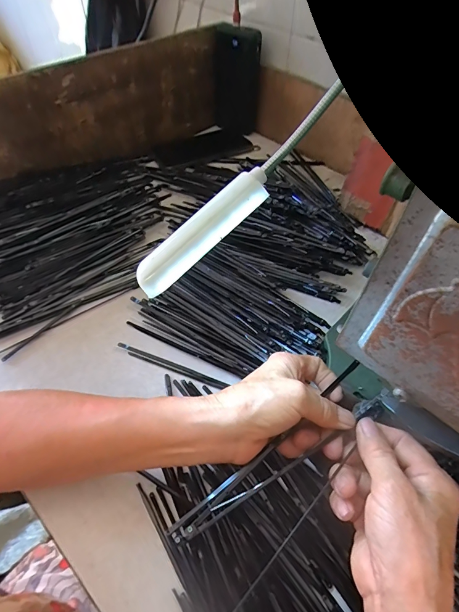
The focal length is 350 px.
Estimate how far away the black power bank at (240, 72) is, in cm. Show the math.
Endpoints: (240, 26), (235, 134)
True size ≈ 18.5 cm
Apparent size = √((240 - 235)² + (134 - 26)²) = 108 px
Depth = focal length · true size / apparent size = 350 · 18.5 / 108 = 60.0 cm
